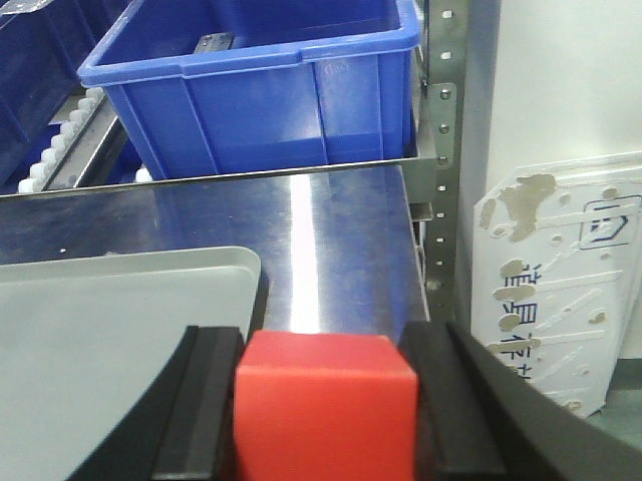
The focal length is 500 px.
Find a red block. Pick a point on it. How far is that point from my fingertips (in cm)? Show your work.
Where the fingertips would meet: at (321, 348), depth ≈ 12.0 cm
Red block: at (326, 401), depth ≈ 8.3 cm
Ahead = object depth - fingertip depth = 8.3 - 12.0 = -3.7 cm
Right of the fingertips ≈ 0.1 cm
Down from the fingertips ≈ -0.1 cm
Straight-line distance = sqrt(ahead^2 + right^2 + down^2) = sqrt((-3.7)^2 + 0.1^2 + (-0.1)^2) = 3.7 cm
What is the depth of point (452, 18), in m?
0.603
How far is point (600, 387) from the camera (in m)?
1.054
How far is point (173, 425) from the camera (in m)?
0.077
